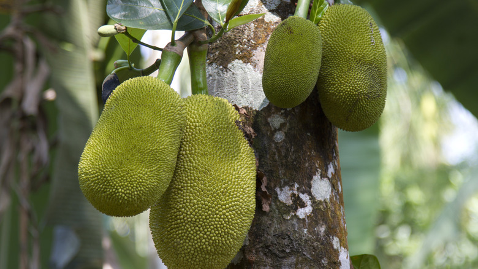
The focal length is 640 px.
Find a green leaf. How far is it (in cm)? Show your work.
Position in the image: (242, 20)
Endpoints: (227, 26), (265, 13)
Size in pixels = √((265 - 227)² + (26 - 13)²) = 40 px
Physical size ≈ 8.7 cm
Distance = focal length × physical size / size in pixels = 640 × 8.7 / 40 = 139.2 cm
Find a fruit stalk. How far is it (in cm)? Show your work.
Position in the image: (198, 62)
Endpoints: (198, 29), (198, 93)
Size in pixels = 93 - 29 = 64 px
Physical size ≈ 14.7 cm
Distance = focal length × physical size / size in pixels = 640 × 14.7 / 64 = 147.0 cm
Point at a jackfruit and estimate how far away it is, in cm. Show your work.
Position in the image: (133, 148)
Endpoints: (107, 214), (160, 80)
Size in pixels = √((160 - 107)² + (214 - 80)²) = 144 px
Physical size ≈ 27.8 cm
Distance = focal length × physical size / size in pixels = 640 × 27.8 / 144 = 123.6 cm
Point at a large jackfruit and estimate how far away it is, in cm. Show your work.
Position in the image: (207, 190)
Endpoints: (193, 268), (223, 99)
Size in pixels = √((223 - 193)² + (268 - 99)²) = 172 px
Physical size ≈ 34.0 cm
Distance = focal length × physical size / size in pixels = 640 × 34.0 / 172 = 126.5 cm
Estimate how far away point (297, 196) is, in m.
1.424
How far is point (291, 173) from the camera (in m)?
1.434
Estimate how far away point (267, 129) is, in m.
1.458
